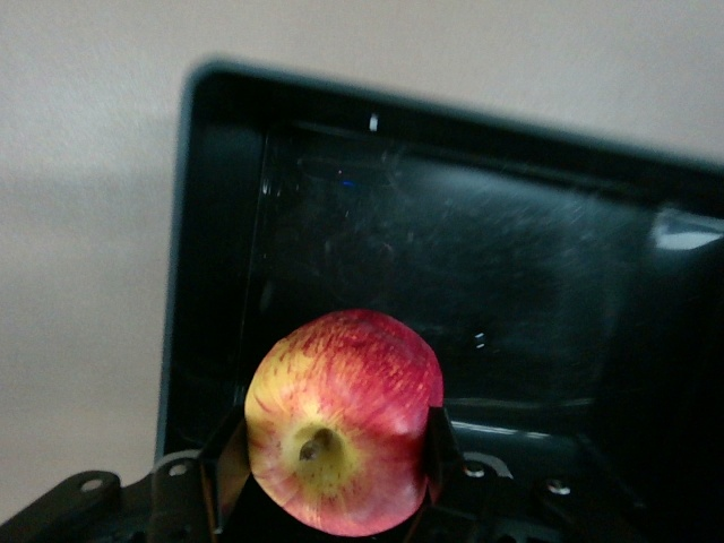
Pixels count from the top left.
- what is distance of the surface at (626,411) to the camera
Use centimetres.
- roughly 29.6 centimetres
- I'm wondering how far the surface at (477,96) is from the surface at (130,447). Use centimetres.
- roughly 32.0 centimetres
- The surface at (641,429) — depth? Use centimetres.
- roughly 29.9 centimetres
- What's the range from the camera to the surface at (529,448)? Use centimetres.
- roughly 30.1 centimetres
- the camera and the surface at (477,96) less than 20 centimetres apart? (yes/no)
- no
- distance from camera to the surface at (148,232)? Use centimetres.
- roughly 26.5 centimetres
